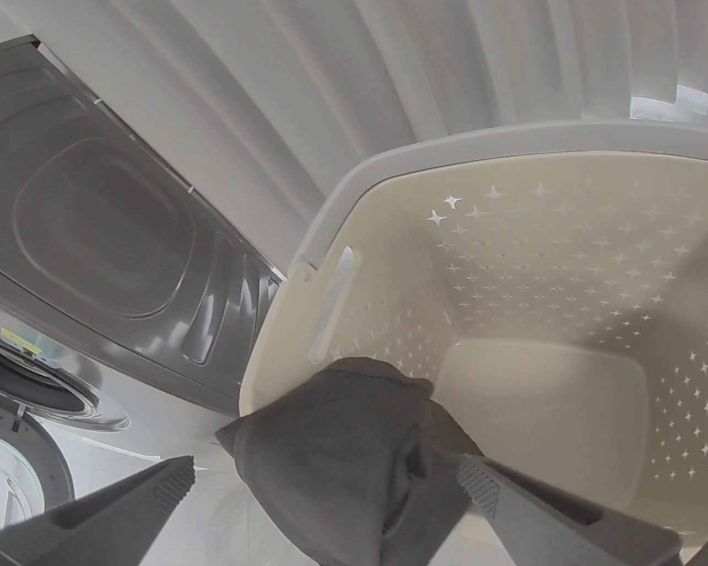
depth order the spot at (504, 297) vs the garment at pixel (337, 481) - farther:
the spot at (504, 297)
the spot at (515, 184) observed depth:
224 mm
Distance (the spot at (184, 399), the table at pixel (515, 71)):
table not found
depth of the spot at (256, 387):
167 mm
